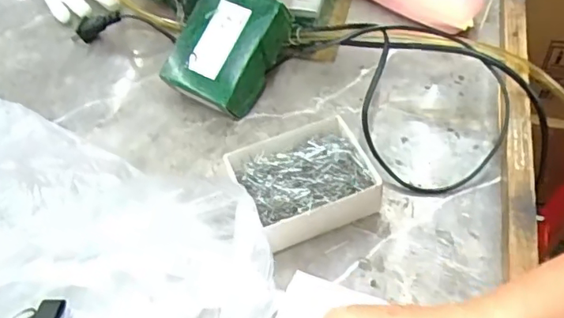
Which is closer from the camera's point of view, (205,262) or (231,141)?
(205,262)

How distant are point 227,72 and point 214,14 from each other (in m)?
0.057

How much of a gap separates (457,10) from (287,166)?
248mm

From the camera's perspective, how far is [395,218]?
1.415 ft

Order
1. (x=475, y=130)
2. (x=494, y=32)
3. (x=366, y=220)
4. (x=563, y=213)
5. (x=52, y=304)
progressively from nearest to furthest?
1. (x=52, y=304)
2. (x=366, y=220)
3. (x=475, y=130)
4. (x=494, y=32)
5. (x=563, y=213)

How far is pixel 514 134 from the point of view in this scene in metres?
0.440

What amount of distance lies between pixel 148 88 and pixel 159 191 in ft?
0.473

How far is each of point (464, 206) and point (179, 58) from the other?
0.903ft

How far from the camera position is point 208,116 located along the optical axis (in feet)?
1.677

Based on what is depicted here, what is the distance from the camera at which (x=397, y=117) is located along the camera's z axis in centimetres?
49.7

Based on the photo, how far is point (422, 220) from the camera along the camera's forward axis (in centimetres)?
42.8

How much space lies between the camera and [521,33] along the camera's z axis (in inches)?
19.99

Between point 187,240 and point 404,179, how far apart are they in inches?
7.14

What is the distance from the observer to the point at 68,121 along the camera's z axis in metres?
0.522

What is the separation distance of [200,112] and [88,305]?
201 millimetres

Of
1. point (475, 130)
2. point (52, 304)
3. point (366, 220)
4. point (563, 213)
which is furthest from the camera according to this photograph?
point (563, 213)

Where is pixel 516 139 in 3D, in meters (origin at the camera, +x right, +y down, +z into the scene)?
(0.186, -0.015, 0.438)

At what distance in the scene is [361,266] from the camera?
0.408 m

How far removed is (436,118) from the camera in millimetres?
490

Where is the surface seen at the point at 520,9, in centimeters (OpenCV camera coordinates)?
(22.8, -14.2, 52.6)

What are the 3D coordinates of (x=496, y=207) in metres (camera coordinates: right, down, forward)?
(0.168, 0.038, 0.431)

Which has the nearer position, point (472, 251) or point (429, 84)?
point (472, 251)

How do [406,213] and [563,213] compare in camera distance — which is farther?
[563,213]
